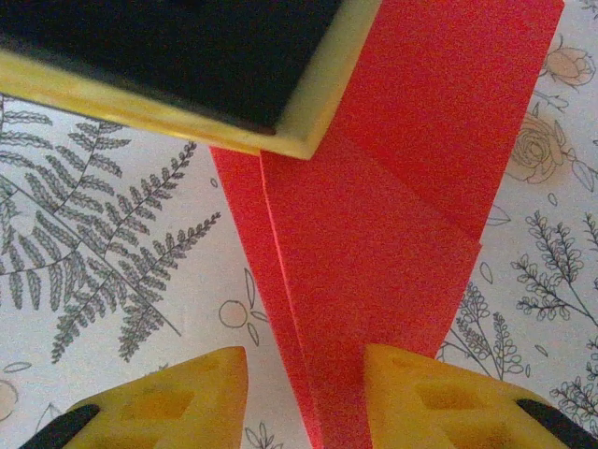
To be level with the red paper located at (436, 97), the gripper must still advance 2.2 in.
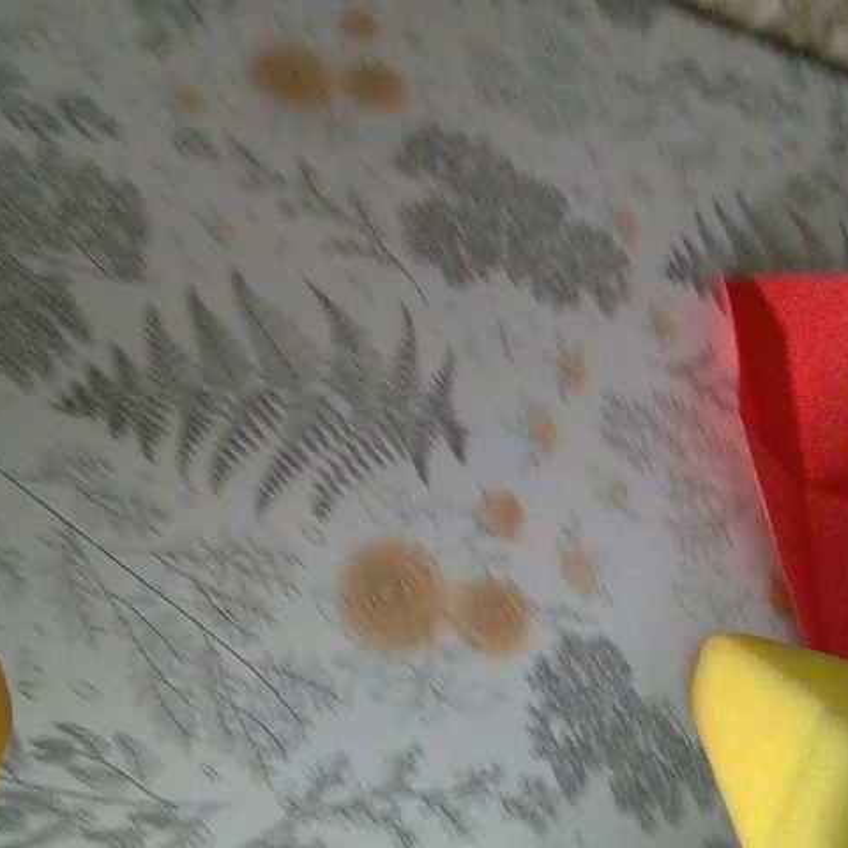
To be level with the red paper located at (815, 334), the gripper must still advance 9.2 in.
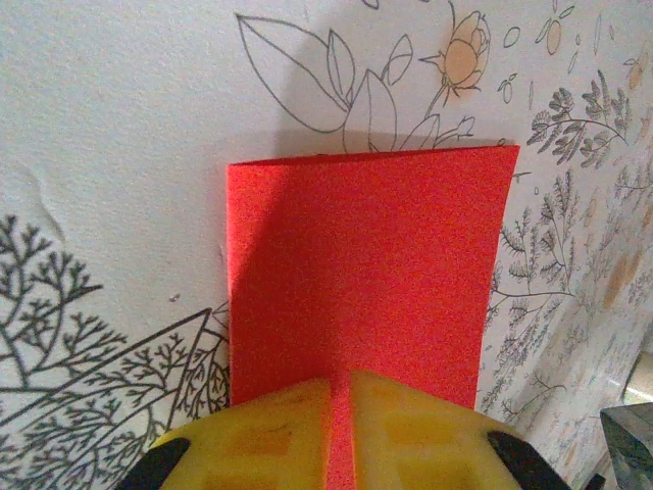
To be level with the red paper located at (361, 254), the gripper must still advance 0.3 in.
